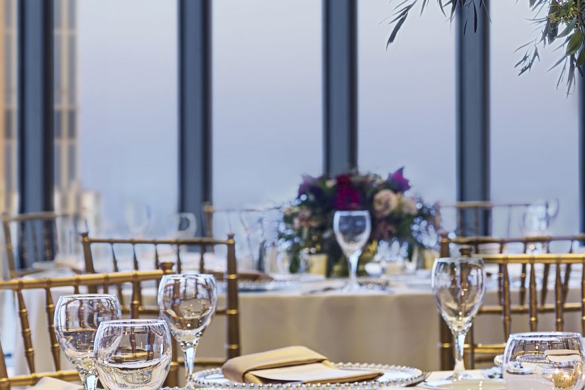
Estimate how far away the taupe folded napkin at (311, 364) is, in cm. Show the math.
Opposite edges: (221, 370), (381, 371)
Real size ~ 20.5 cm
Size in pixels = sqrt((381 - 221)**2 + (371 - 370)**2) = 160 px
Focal length ~ 2720 px
Depth = focal length * real size / size in pixels = 2720 * 20.5 / 160 = 348.5 cm
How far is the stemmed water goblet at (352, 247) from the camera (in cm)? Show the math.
Opposite edges: (351, 210), (354, 292)
Real size ~ 15.7 cm
Size in pixels = sqrt((354 - 351)**2 + (292 - 210)**2) = 82 px
Depth = focal length * real size / size in pixels = 2720 * 15.7 / 82 = 520.8 cm
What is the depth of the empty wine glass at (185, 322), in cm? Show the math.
Opposite edges: (187, 273), (187, 388)
Real size ~ 14.0 cm
Size in pixels = 388 - 273 = 115 px
Depth = focal length * real size / size in pixels = 2720 * 14.0 / 115 = 331.1 cm
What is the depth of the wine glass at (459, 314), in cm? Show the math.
Opposite edges: (457, 257), (457, 379)
Real size ~ 15.3 cm
Size in pixels = 379 - 257 = 122 px
Depth = focal length * real size / size in pixels = 2720 * 15.3 / 122 = 341.1 cm
